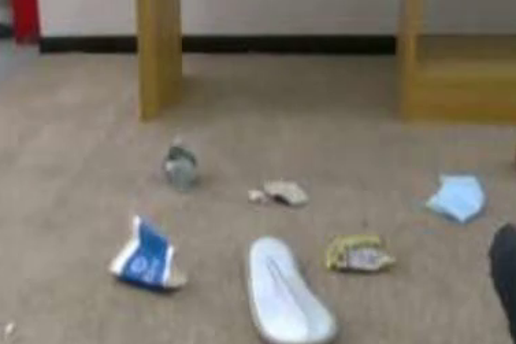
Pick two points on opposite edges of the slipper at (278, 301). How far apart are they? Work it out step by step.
Actual size ≈ 9.5 cm
Endpoints: (253, 318), (305, 284)
Size in pixels = √((305 - 253)² + (318 - 284)²) = 62 px
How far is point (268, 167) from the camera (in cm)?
144.9
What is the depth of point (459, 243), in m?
1.148
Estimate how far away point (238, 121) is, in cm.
171.2
